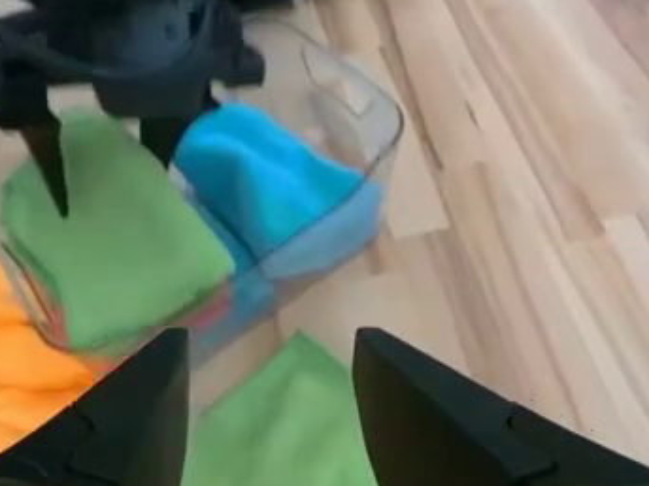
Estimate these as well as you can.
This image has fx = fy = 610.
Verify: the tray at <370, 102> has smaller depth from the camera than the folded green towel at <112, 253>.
no
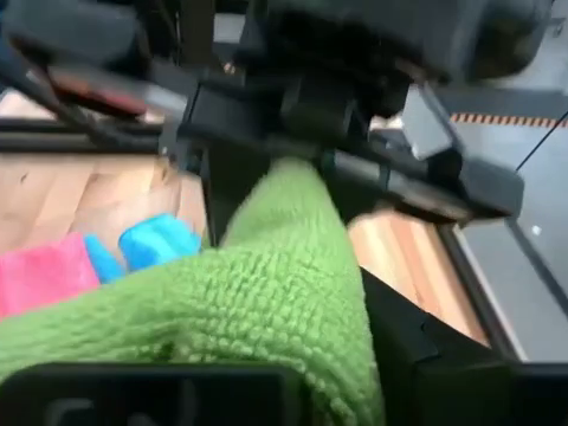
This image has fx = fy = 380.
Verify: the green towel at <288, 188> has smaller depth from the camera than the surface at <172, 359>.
no
